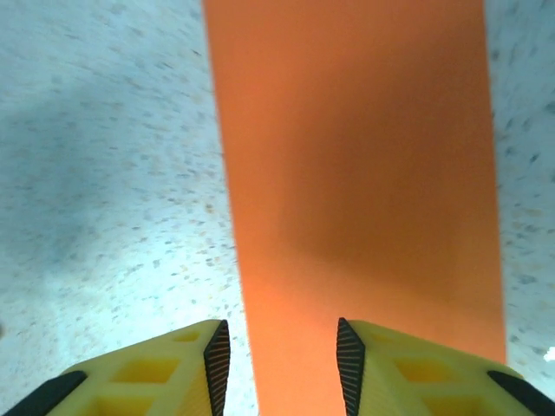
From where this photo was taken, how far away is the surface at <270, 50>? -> The camera is 12.8cm from the surface at <270, 50>.
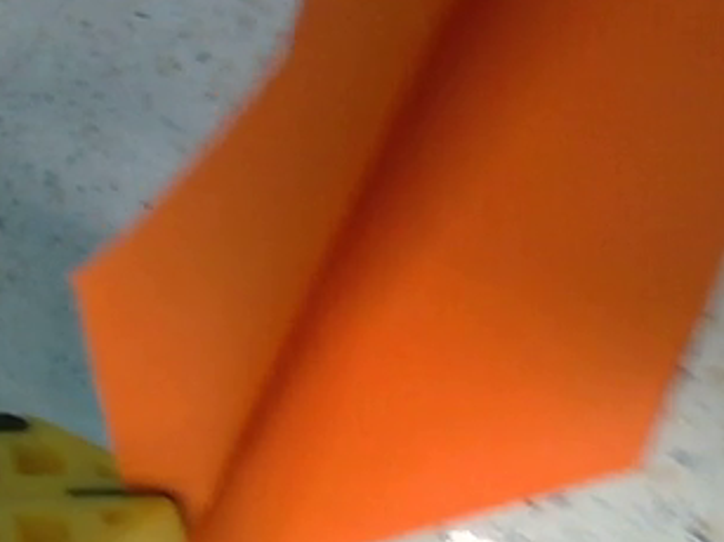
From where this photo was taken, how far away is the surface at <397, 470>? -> The camera is 17.3cm from the surface at <397, 470>.
